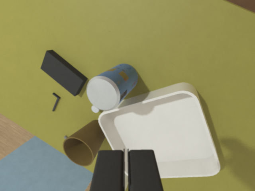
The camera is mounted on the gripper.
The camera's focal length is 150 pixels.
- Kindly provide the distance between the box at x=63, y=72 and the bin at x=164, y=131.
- Roughly 30.3 centimetres.
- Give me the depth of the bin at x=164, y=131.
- Roughly 39.1 centimetres.
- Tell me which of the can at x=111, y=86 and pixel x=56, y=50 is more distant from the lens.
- Pixel x=56, y=50.
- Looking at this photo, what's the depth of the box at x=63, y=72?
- Roughly 40.3 centimetres.
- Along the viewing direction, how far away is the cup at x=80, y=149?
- Roughly 42.6 centimetres.
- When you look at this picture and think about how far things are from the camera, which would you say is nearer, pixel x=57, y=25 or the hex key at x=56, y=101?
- Pixel x=57, y=25.
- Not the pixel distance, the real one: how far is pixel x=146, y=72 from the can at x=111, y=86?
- Roughly 12.6 centimetres.
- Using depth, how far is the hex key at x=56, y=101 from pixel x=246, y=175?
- Roughly 54.0 centimetres.
